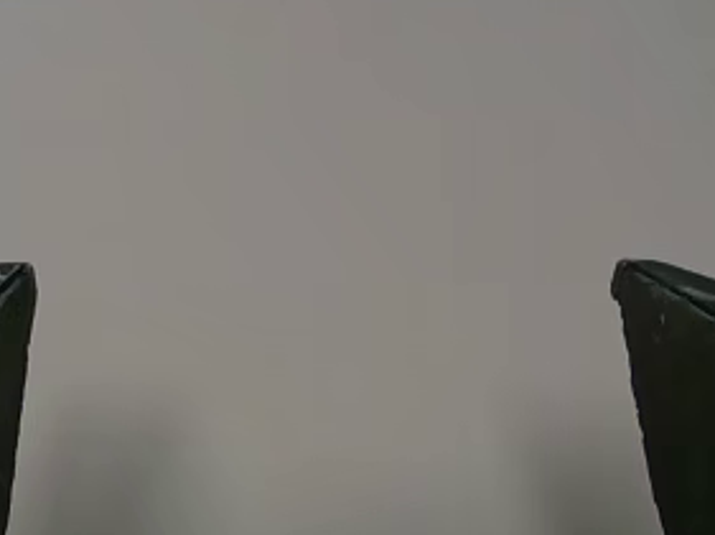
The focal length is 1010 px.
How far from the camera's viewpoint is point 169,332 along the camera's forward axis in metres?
0.171

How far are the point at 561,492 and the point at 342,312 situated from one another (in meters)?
0.048

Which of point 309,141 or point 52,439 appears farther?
point 309,141

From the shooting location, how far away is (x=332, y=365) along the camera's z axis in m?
0.173

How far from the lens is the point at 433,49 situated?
0.826 ft

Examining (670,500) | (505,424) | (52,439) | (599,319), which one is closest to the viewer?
(670,500)

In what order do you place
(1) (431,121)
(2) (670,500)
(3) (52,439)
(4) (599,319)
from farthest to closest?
(1) (431,121) → (4) (599,319) → (3) (52,439) → (2) (670,500)

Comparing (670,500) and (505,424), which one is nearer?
(670,500)

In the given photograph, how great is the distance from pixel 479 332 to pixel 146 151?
0.076m

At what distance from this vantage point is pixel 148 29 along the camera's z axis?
9.20 inches

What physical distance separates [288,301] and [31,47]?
0.299 ft

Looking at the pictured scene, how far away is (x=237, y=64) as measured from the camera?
0.756 feet

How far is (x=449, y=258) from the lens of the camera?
0.653ft

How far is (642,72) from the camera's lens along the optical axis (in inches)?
10.40

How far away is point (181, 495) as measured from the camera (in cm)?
15.0

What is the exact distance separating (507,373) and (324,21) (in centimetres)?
11.2

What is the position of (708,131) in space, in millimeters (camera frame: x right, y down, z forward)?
(84, -33, 250)

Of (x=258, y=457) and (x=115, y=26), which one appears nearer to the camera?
(x=258, y=457)

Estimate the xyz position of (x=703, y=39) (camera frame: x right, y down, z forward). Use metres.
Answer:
(0.094, -0.062, 0.283)

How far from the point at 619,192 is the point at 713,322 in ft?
0.413

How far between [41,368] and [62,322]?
0.034ft

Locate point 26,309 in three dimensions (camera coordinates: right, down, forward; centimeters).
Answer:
(-3.8, 0.5, 11.4)

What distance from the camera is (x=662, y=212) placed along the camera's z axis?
224 mm
